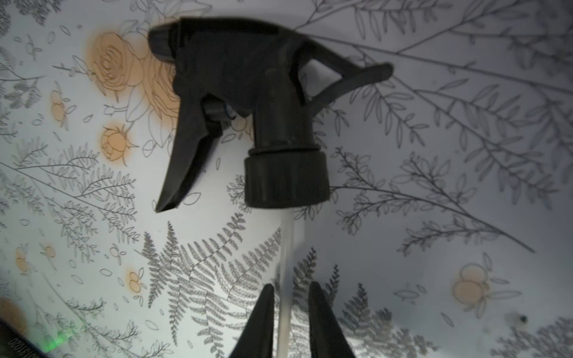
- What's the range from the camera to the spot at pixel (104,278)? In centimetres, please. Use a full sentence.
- The estimated depth of the spot at pixel (104,278) from the camera is 13.5 centimetres.
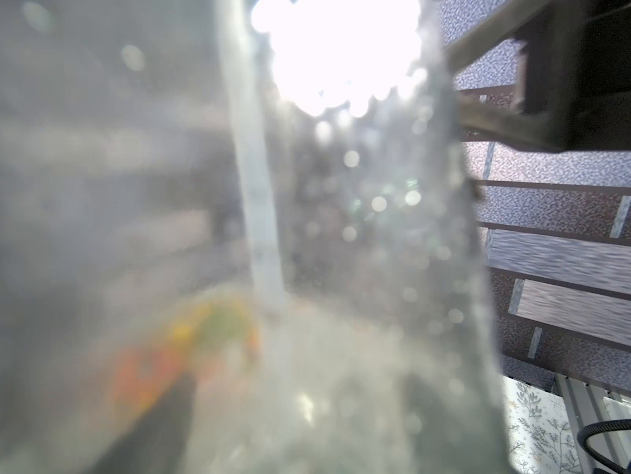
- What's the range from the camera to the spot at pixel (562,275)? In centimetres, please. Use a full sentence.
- The estimated depth of the spot at pixel (562,275) from the camera is 56.5 centimetres.
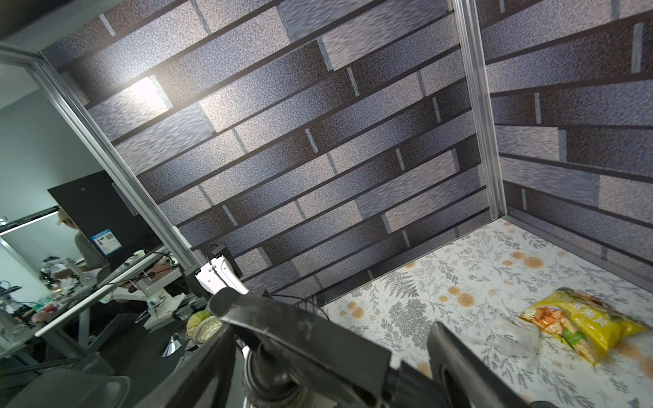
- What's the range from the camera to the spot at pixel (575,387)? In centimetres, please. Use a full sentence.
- The estimated depth of the spot at pixel (575,387) from the camera is 39.0 centimetres.
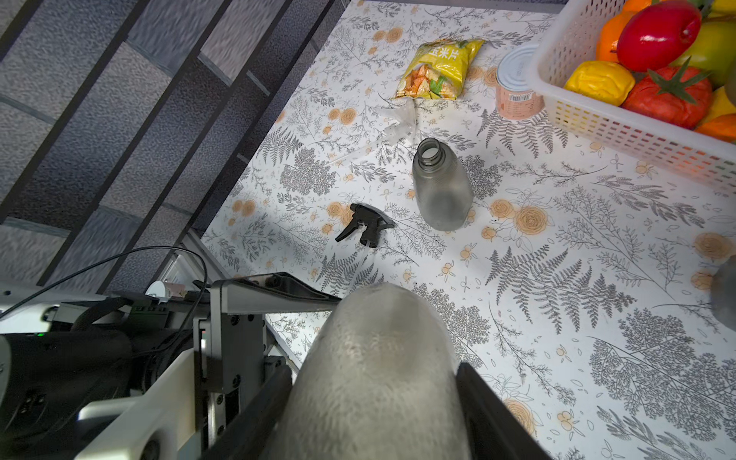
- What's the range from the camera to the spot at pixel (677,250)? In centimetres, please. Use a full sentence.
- The estimated depth of the spot at pixel (677,250) from the camera is 29.5 centimetres.
